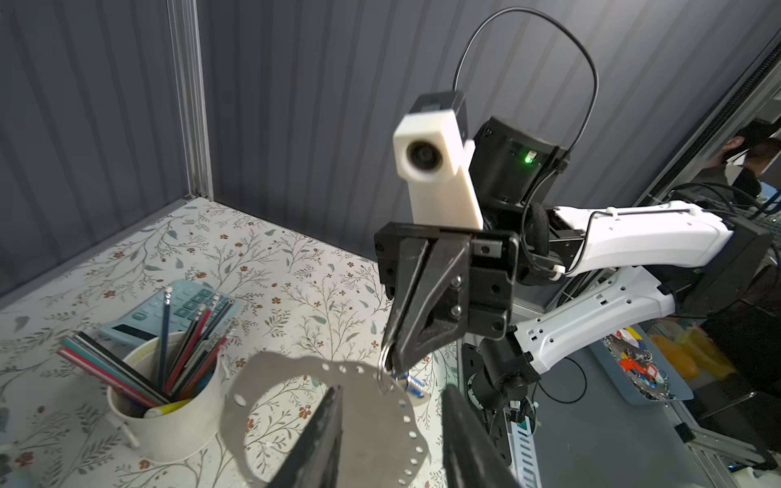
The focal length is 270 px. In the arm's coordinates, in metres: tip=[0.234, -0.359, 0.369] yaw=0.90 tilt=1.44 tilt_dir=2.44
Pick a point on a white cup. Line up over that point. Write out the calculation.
White cup: at (169, 438)
Going straight down, the gripper lands: below the image
Offset right in the image: about -0.167 m
Offset up in the image: about 0.087 m
Image right, in the arm's axes = (cos(yaw), sin(yaw)) = (cos(0.90), sin(0.90)) = (0.622, 0.783)
Image up, in the arm's axes = (-sin(yaw), cos(yaw)) = (-0.783, 0.622)
Move = offset right * image right + offset up * image up = -0.167 * (0.622, 0.783) + 0.087 * (-0.783, 0.622) = (-0.172, -0.077) m
Goal = tip + move = (0.234, -0.359) + (-0.172, -0.077) = (0.062, -0.436) m
Length of the move = sqrt((-0.172)^2 + (-0.077)^2) = 0.188 m
Lined up already (within 0.02 m)? 0.188 >= 0.02, so no
